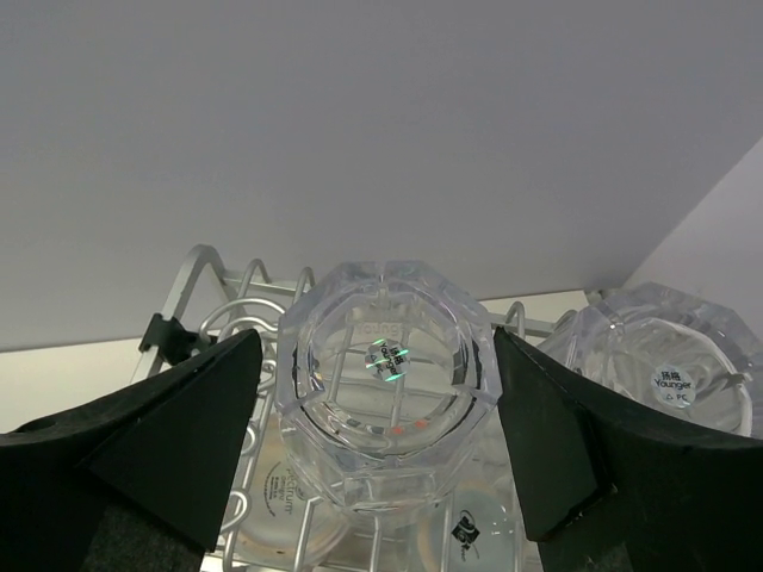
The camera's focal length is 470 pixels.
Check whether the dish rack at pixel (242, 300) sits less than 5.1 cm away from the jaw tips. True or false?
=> False.
